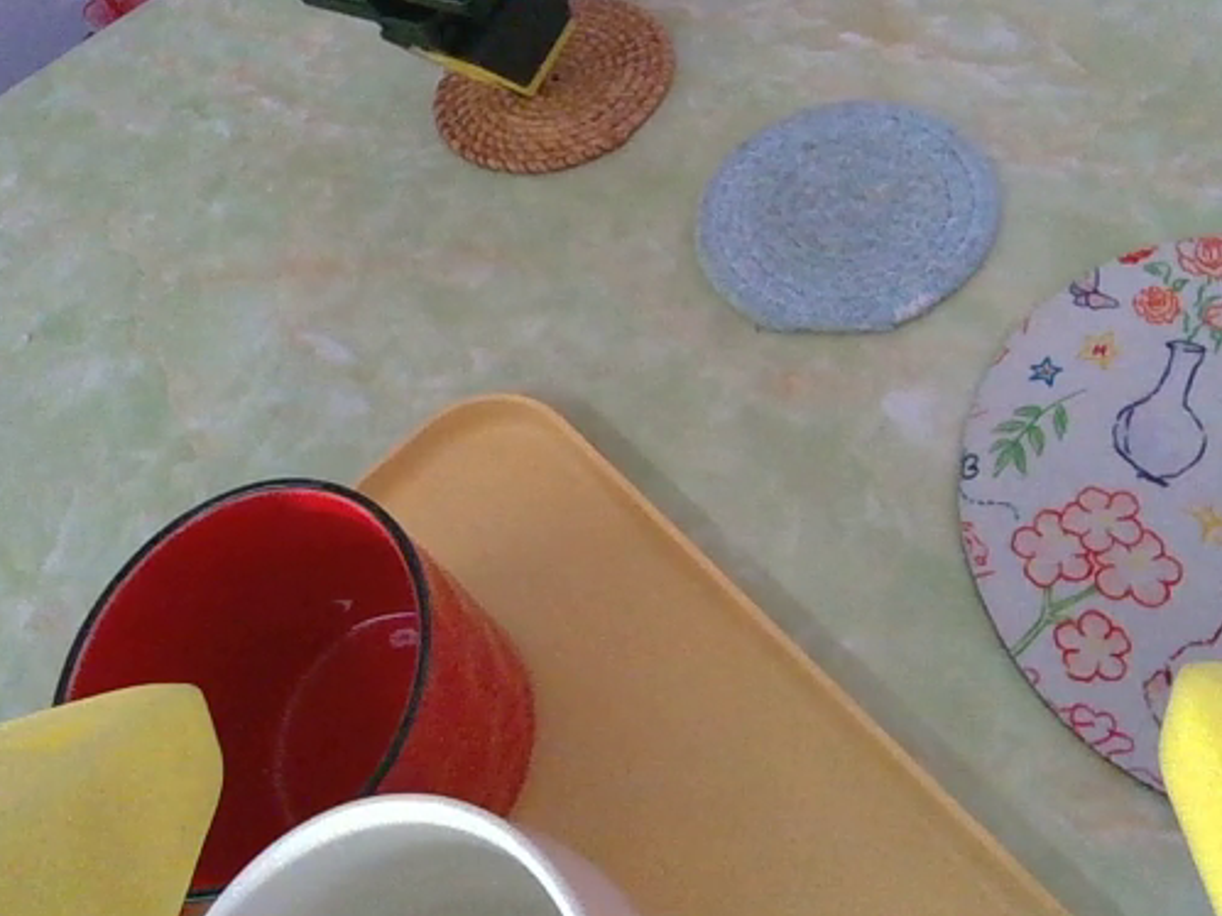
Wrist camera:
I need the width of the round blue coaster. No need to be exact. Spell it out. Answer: four inches
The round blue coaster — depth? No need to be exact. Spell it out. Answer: fourteen inches
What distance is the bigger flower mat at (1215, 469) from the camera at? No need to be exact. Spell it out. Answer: eleven inches
